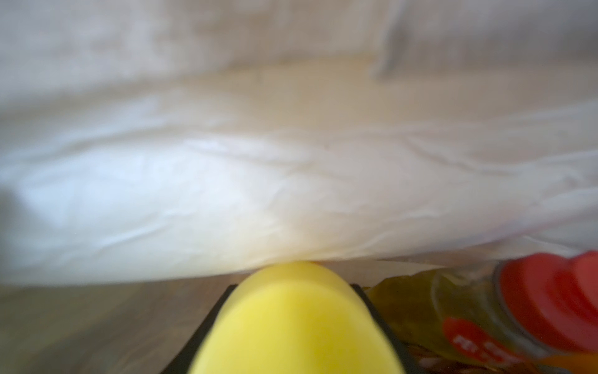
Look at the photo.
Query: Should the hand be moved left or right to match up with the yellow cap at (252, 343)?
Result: Left
